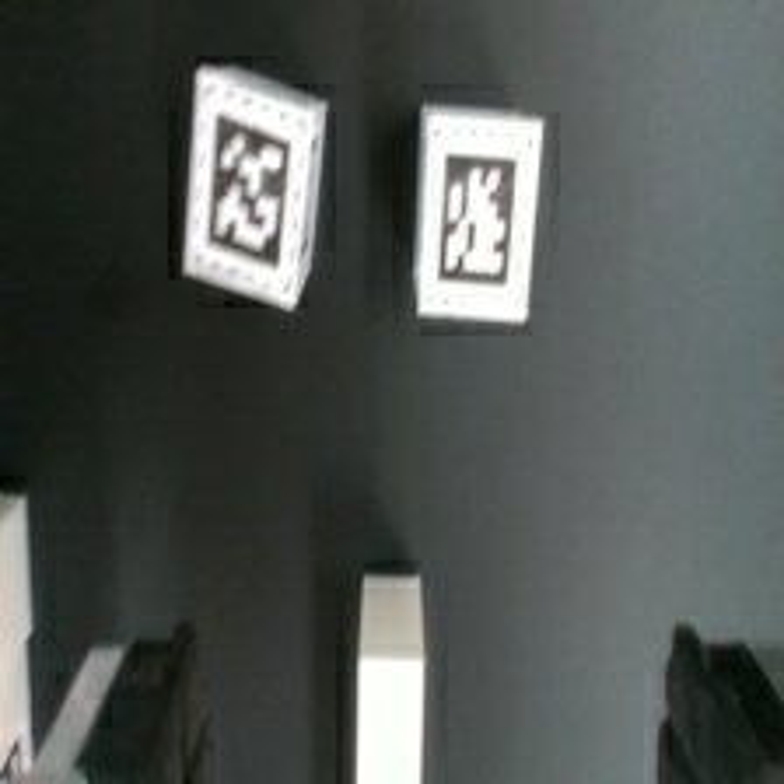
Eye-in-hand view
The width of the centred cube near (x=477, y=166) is 0.03 m.
